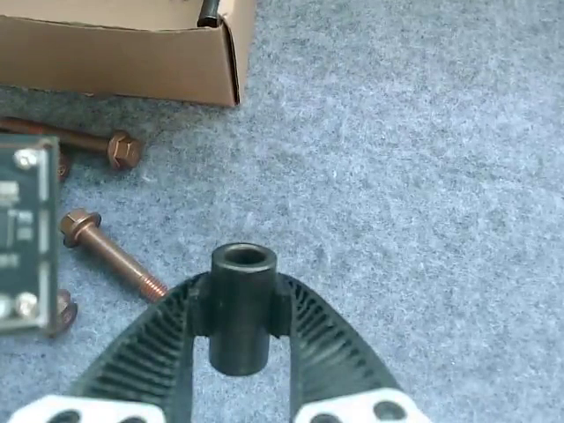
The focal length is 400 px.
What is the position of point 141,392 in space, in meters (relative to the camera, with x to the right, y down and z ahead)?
(-0.029, 0.036, 0.079)

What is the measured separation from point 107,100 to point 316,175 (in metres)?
0.12

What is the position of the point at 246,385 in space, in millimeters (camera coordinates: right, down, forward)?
(-19, 79, 181)

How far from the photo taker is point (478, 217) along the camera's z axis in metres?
0.20

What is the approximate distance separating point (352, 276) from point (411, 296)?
30 millimetres

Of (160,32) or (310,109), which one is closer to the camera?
(160,32)

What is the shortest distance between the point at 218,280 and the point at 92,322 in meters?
0.11

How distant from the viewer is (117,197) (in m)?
0.21

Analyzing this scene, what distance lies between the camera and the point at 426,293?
193 millimetres

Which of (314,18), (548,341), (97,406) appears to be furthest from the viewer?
(314,18)

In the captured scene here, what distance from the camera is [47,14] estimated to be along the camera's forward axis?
239mm

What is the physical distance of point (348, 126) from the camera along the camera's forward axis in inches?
8.52

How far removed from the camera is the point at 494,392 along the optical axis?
181 mm

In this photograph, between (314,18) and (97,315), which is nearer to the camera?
(97,315)

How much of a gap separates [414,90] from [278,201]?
9.9 centimetres

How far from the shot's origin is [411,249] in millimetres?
198

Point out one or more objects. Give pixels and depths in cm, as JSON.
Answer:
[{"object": "black sleeve", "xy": [239, 338], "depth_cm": 11.3}]

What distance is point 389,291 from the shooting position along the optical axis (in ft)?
0.63
